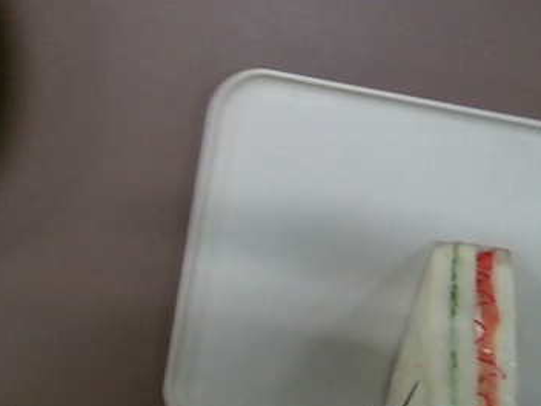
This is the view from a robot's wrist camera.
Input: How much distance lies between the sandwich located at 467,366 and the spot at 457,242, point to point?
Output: About 8.3 centimetres
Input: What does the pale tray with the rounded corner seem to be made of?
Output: It looks like it is made of smooth plastic.
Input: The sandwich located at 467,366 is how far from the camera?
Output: About 34.9 centimetres
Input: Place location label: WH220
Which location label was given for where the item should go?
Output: The location label given is WH220.
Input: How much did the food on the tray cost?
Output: Can't tell from the photo.
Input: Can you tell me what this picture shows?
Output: A layered sandwich with green and red fillings sits on a whitish tray with a raised rim, on a brownish surface.
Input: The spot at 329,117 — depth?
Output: About 39.0 centimetres
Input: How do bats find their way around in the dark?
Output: Many bats use echolocation, making high-pitched calls and listening for the echoes.
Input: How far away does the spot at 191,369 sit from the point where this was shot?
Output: About 43.1 centimetres
